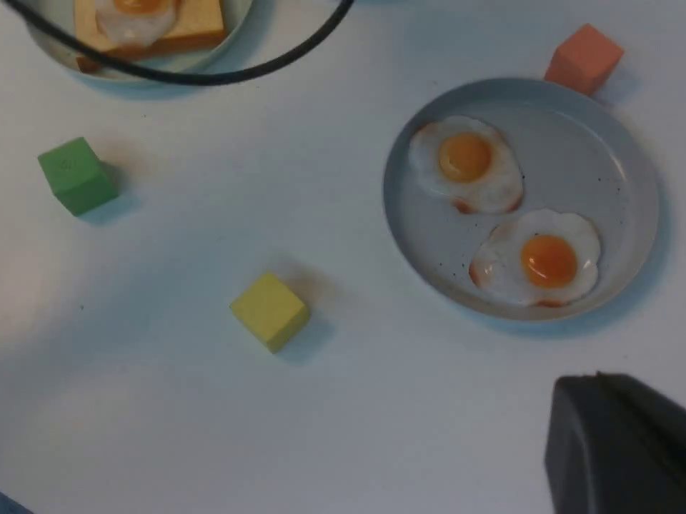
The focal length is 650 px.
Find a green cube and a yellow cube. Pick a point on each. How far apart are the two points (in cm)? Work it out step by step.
Green cube: pixel (76, 177), depth ≈ 43.2 cm
Yellow cube: pixel (270, 311), depth ≈ 40.5 cm
Offset in the image plane ≈ 15.8 cm
Depth offset = 43.2 − 40.5 = 2.7 cm
Straight-line distance = √(offset in the image plane² + depth offset²) = √(15.8² + 2.7²) = 16.0 cm
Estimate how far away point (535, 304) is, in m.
0.43
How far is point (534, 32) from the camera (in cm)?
51.9
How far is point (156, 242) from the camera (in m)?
0.46
